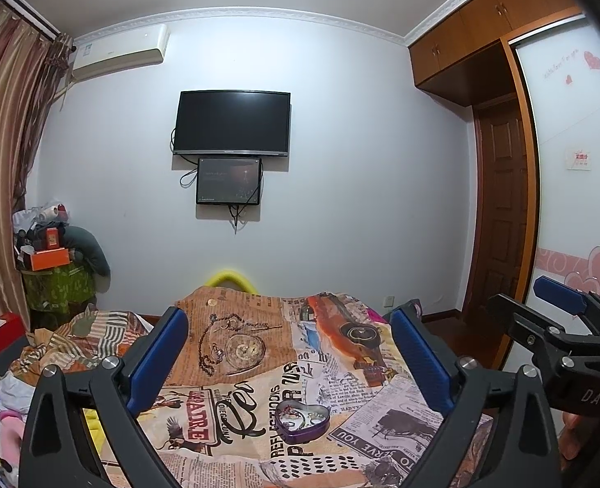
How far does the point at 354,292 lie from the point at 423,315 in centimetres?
81.6

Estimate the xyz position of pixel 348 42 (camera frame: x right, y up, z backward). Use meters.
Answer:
(0.407, 1.593, -1.509)

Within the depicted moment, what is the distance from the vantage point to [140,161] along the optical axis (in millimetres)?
1370

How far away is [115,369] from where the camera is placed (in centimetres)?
6.2

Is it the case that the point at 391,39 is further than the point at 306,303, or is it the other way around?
the point at 391,39

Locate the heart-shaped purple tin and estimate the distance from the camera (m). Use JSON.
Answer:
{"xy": [304, 422], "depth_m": 0.364}

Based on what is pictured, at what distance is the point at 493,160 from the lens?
63.30 inches

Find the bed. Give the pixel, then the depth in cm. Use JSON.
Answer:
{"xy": [392, 418], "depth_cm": 38.3}

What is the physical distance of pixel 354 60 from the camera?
1546 mm

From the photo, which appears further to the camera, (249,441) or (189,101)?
(189,101)

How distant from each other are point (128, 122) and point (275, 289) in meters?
1.584

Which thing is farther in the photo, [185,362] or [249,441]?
[185,362]

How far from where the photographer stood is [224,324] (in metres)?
0.770

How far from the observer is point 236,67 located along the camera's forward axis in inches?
55.01

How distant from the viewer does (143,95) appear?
128.8cm

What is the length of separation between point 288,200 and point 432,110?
4.959 feet

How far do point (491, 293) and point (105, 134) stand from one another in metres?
3.289

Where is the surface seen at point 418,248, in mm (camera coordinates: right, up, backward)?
(965, -37, -1894)

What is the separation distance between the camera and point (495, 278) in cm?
164.6
